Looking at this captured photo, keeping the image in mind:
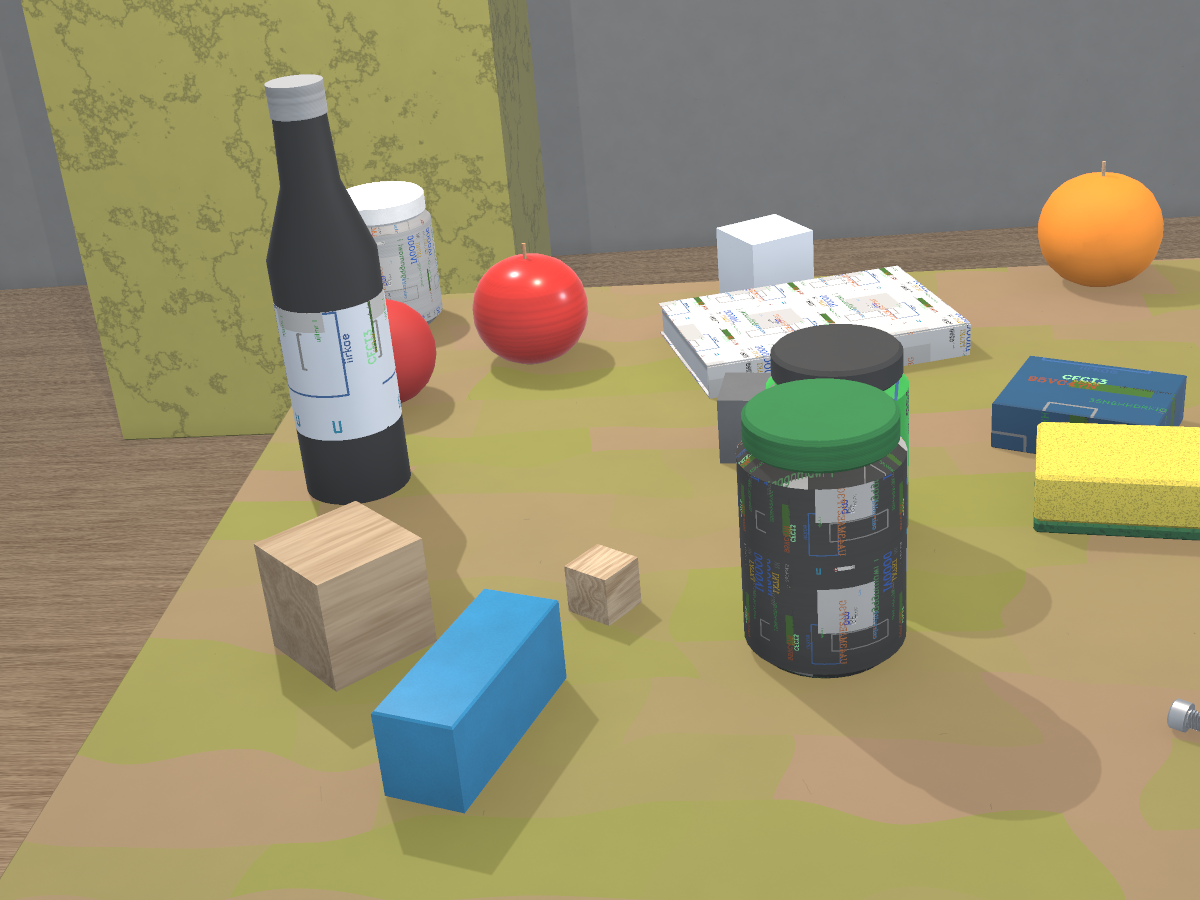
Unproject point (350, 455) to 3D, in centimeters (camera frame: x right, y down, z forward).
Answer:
(-13.8, 0.3, 87.1)

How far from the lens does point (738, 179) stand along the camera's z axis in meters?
3.883

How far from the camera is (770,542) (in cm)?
67.0

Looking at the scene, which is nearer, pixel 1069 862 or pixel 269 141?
pixel 1069 862

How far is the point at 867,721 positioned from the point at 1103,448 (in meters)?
0.230

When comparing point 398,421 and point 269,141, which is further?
point 269,141

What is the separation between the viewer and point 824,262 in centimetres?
378.6

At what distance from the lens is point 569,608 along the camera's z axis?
0.762m

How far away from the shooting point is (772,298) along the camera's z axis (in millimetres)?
1061

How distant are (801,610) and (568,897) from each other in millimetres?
166

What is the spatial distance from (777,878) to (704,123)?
338.6 cm

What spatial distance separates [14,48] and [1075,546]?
3.612 meters

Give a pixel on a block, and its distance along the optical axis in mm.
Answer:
[763, 253], 1086 mm

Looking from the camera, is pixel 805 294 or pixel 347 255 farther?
pixel 805 294

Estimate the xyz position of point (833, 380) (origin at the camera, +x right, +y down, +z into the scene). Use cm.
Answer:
(10.3, -3.1, 69.6)

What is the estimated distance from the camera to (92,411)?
10.883 feet

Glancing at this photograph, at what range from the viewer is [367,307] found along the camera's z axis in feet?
2.772

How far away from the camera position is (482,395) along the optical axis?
100.8 cm
